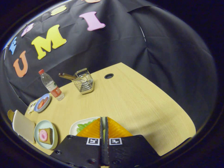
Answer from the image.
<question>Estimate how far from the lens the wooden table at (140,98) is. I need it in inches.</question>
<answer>I'd say 9.7 inches.</answer>
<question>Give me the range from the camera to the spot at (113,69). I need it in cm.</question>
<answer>Close to 52.5 centimetres.</answer>
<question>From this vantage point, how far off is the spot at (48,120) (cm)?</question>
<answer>23.6 centimetres from the camera.</answer>
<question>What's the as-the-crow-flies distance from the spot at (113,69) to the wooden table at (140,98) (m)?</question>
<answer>0.344 metres or so.</answer>
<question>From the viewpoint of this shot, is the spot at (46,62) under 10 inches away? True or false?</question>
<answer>False</answer>
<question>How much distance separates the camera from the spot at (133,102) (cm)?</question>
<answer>Maybe 24.0 centimetres.</answer>
